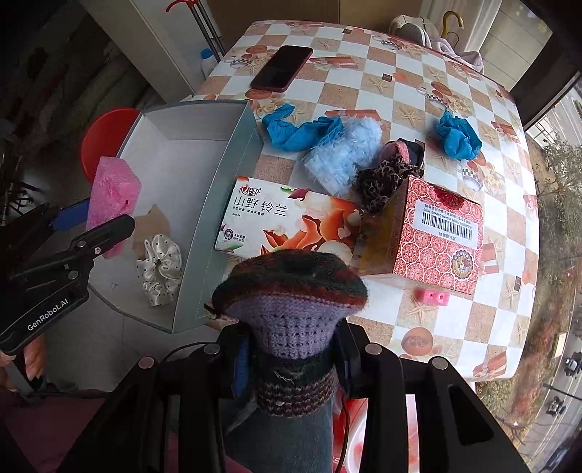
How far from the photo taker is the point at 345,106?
32.3cm

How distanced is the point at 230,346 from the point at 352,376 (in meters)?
0.048

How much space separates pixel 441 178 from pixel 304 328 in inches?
13.60

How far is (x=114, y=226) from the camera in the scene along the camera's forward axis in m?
0.119

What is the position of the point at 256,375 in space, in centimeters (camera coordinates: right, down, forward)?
(-1.6, 5.4, 8.4)

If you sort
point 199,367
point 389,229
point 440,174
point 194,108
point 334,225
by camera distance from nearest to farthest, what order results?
point 199,367 → point 389,229 → point 334,225 → point 194,108 → point 440,174

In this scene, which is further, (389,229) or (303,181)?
(303,181)

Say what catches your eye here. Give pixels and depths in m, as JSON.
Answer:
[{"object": "knitted sock", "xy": [291, 298], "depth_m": 0.077}]

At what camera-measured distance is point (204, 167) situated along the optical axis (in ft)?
1.076

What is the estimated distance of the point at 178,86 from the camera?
0.849 m

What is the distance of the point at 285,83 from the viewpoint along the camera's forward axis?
1.087 feet

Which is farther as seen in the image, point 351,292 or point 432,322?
point 432,322

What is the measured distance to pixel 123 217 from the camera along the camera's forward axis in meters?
0.125

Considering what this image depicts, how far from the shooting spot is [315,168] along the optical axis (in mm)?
269

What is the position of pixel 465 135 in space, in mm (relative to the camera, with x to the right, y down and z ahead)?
(284, -187, 252)

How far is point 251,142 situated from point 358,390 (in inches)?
11.88

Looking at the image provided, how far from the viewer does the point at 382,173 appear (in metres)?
0.253

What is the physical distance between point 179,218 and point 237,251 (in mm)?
149
